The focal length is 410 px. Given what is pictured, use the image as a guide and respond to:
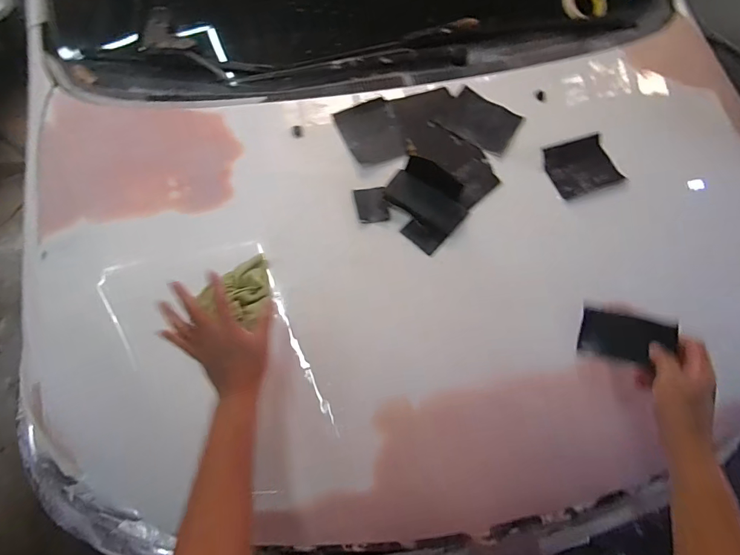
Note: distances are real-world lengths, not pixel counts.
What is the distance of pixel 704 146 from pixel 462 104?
1.914 feet

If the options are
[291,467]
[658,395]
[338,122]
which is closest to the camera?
[658,395]

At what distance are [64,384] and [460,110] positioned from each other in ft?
2.79

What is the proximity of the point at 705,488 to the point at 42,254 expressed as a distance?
991mm

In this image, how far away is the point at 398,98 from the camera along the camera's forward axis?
0.82m

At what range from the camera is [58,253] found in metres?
0.69

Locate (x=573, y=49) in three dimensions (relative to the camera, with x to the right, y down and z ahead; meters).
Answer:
(0.469, -0.526, 0.948)

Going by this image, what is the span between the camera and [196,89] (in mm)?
878

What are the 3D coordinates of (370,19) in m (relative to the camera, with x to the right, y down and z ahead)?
(0.001, -0.576, 0.918)

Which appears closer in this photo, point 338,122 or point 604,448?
point 604,448

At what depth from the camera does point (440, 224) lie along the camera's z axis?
2.322 ft

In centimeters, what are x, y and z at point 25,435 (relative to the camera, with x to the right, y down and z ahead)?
(-57.8, 26.5, 69.0)

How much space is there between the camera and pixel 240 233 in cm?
71.7

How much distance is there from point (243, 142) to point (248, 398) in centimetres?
48.2

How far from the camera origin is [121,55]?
2.945ft

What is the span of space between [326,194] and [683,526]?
2.154ft

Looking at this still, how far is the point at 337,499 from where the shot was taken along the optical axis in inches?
24.41

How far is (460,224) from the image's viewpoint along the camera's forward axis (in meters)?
0.72

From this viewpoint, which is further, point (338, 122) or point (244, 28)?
point (244, 28)

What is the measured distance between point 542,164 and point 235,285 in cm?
59.2

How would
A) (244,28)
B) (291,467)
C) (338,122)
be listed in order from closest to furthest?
(291,467) → (338,122) → (244,28)

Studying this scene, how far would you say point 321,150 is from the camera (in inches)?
30.32
